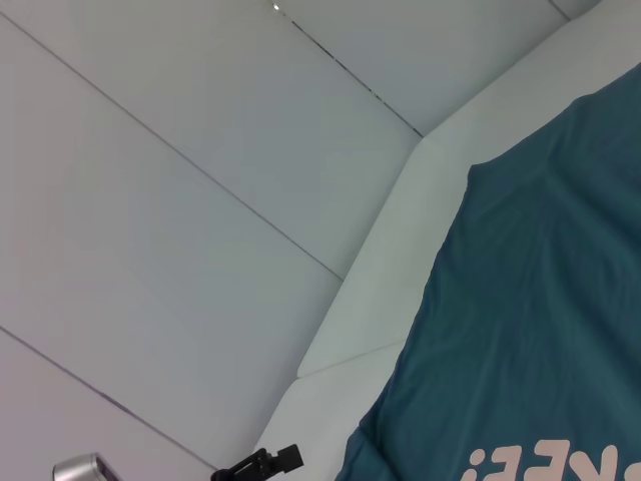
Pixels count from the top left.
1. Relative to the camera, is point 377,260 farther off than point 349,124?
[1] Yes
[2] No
2
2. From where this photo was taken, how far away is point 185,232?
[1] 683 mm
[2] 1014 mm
2
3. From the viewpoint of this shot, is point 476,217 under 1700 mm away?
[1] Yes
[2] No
1
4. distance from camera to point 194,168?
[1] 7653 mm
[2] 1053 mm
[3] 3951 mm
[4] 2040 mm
2
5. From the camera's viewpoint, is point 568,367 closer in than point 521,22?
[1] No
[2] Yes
2
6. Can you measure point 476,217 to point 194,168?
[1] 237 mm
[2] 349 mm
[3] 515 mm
3
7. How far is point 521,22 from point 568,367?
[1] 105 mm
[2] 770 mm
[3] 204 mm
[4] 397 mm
2
